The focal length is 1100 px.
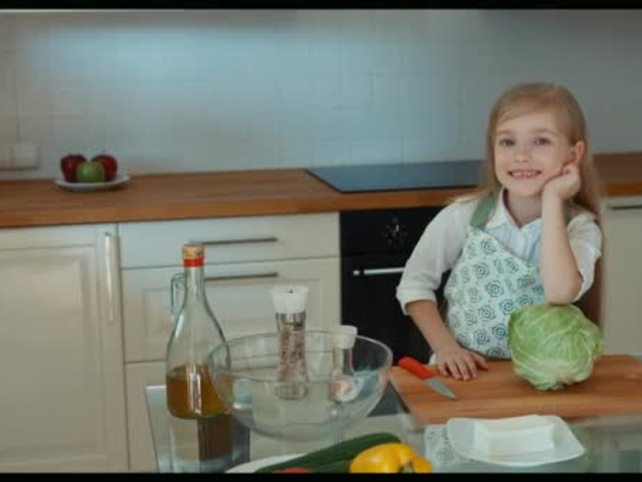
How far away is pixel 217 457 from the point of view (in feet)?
4.14

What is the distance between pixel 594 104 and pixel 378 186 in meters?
1.03

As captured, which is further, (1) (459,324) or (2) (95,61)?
(2) (95,61)

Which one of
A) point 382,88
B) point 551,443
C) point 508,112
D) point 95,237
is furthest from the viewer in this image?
point 382,88

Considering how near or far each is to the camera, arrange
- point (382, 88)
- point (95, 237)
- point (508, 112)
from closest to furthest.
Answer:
point (508, 112) < point (95, 237) < point (382, 88)

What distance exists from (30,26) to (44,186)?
1.54 feet

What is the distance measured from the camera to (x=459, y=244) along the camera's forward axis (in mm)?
2049

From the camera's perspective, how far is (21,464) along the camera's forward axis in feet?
9.50

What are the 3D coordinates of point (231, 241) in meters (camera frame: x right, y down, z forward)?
(-0.23, 0.00, 2.84)

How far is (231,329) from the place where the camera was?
2.92 meters

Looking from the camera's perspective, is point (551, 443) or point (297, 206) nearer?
point (551, 443)

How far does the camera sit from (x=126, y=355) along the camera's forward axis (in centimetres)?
287

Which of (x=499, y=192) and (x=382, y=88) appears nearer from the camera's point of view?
(x=499, y=192)

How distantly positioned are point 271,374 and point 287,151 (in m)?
2.06

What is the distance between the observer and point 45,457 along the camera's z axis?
2.92m

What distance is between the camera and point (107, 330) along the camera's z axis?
2.84 meters

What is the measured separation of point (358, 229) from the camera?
2.90 m

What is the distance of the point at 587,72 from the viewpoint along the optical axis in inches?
141

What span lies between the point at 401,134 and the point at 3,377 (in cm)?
144

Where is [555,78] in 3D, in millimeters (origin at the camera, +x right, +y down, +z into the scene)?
(758, -526, 3556)

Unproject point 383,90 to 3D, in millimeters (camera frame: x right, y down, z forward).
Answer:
(197, -471, 3455)

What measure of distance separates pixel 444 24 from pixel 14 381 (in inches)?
66.6

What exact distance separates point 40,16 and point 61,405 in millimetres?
1110
